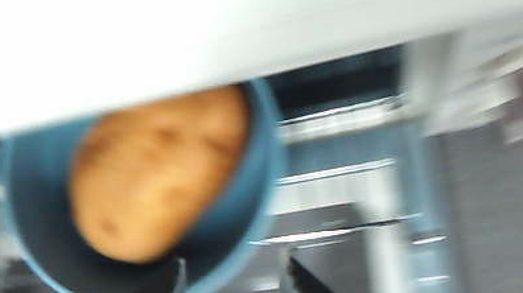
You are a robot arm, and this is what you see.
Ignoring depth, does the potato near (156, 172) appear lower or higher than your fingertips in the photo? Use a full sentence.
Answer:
The potato near (156, 172) is higher in the photo.
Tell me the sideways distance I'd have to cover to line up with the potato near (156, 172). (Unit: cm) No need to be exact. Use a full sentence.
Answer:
To line the gripper up with the potato near (156, 172), it needs to move 3 centimeters left.
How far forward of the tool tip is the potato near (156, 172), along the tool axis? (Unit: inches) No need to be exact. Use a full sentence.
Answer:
The along-axis distance from the fingertips to the potato near (156, 172) works out to 4 inches.
